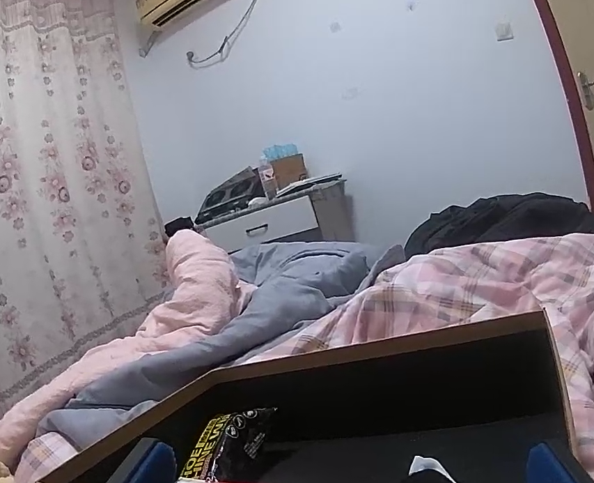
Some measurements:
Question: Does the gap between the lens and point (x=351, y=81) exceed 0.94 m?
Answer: Yes

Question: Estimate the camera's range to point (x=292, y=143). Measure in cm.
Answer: Around 203.6 cm.

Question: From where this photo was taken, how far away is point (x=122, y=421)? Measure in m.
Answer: Close to 0.395 m.

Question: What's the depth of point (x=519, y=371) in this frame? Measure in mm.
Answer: Maybe 238 mm.

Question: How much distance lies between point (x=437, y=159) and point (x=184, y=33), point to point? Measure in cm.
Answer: Best guess: 149.4 cm.

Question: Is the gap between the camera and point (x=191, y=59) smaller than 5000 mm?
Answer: Yes

